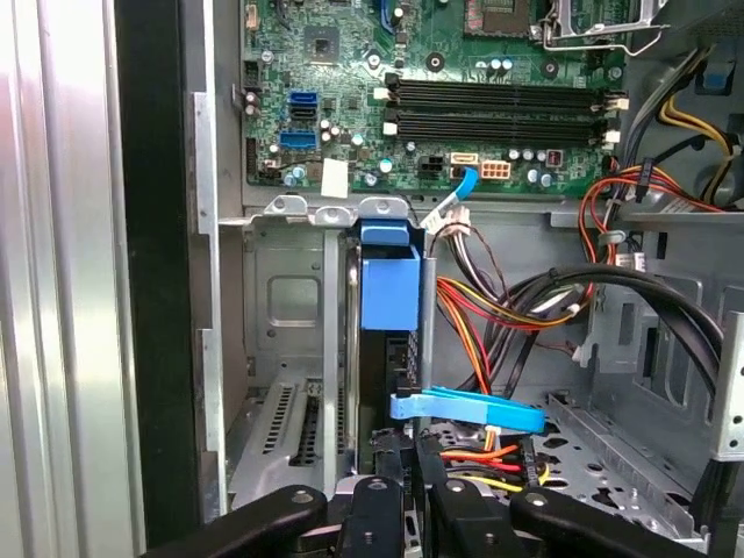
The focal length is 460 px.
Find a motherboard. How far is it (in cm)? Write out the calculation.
Position in the image: (403, 93)
Endpoints: (244, 98), (626, 98)
Size in pixels = 626 - 244 = 382 px
True size ≈ 23.6 cm
Distance = focal length * true size / size in pixels = 460 * 23.6 / 382 = 28.4 cm
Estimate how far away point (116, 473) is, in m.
0.338
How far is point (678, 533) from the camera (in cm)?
19.7
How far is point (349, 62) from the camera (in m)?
0.288
